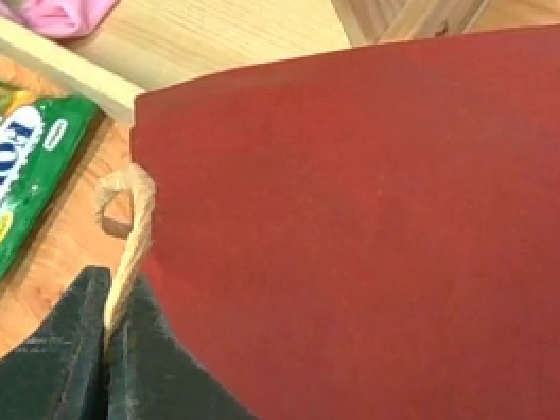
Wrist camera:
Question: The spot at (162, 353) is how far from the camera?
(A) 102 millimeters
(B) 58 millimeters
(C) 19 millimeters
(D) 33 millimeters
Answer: A

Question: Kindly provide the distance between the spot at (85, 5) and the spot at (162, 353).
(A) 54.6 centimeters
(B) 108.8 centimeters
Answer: A

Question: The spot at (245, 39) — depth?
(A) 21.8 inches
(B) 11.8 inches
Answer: A

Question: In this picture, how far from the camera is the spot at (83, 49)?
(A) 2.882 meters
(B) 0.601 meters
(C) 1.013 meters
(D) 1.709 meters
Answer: B

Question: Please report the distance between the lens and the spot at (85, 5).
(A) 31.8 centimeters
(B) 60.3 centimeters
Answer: B

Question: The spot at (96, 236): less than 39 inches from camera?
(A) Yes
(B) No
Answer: A

